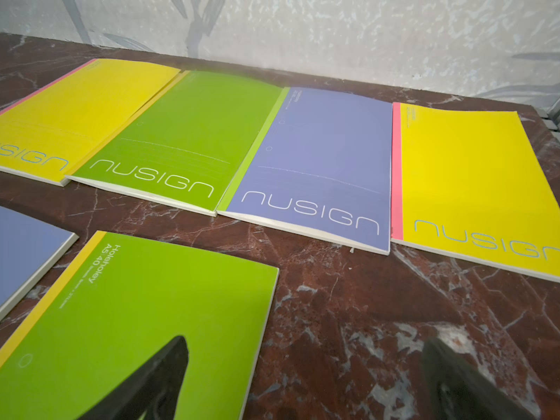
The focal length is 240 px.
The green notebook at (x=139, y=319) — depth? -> approx. 15.2 cm
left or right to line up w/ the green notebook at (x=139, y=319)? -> left
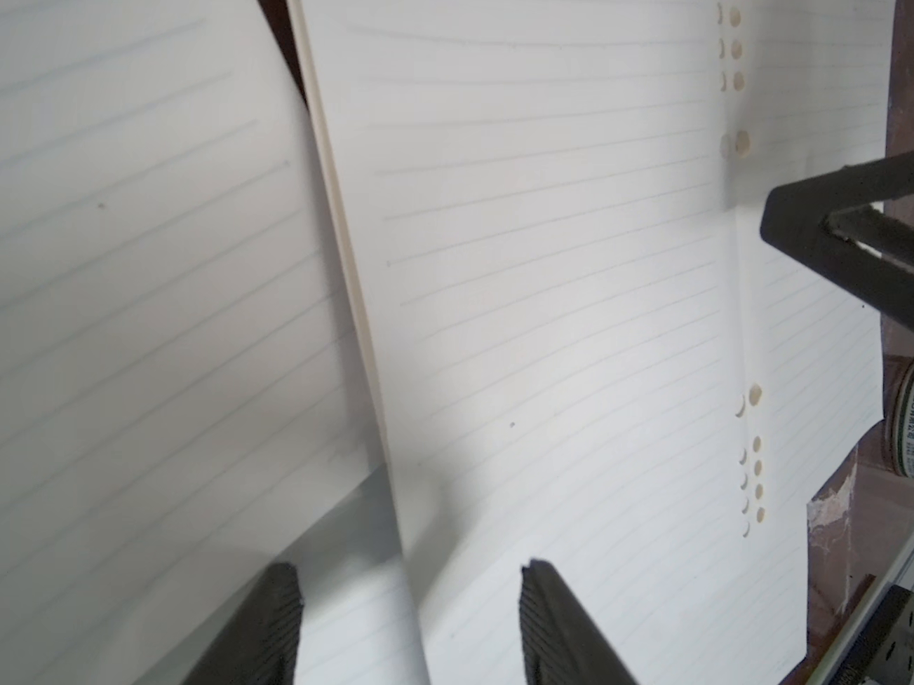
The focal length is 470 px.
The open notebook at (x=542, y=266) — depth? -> approx. 12.1 cm
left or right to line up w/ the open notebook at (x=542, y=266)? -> right
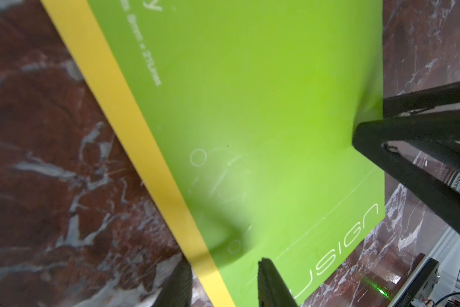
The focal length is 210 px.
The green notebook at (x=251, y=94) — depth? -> approx. 8.6 cm
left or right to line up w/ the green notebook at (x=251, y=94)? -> right
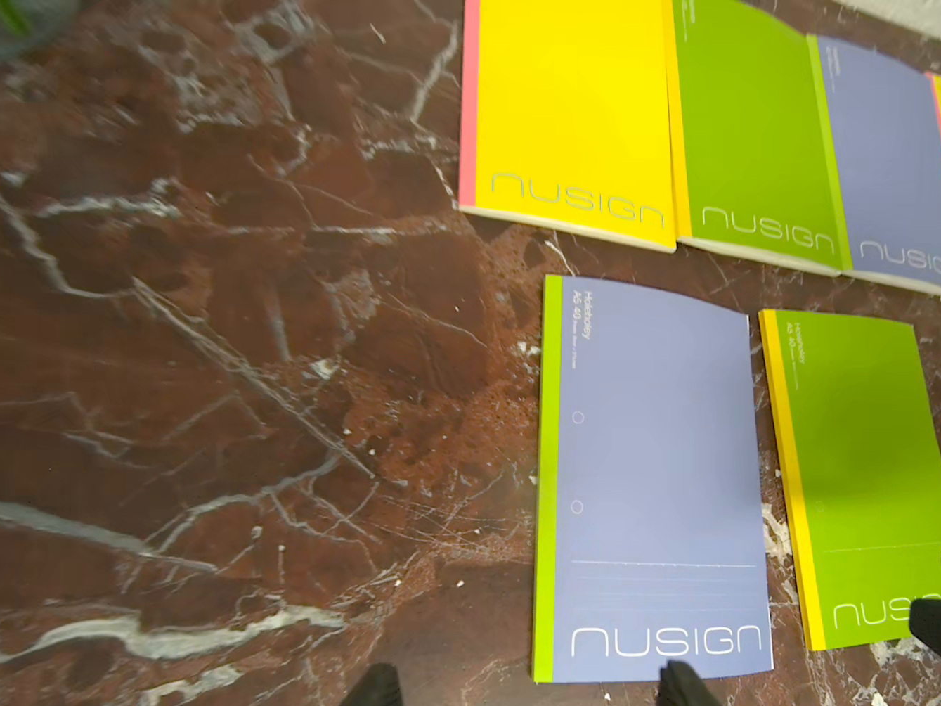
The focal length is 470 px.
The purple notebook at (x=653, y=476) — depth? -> approx. 28.3 cm
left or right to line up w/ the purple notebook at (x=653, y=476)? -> right
